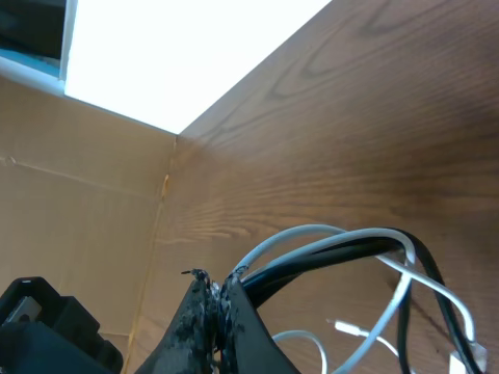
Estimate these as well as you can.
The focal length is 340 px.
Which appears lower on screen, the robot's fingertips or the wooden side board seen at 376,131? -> The robot's fingertips.
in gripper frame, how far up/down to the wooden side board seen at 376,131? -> Down: 2.5 cm.
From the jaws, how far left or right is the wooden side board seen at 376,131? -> Right: 17.7 cm.
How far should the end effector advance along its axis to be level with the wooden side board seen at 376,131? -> Approximately 27.9 cm.
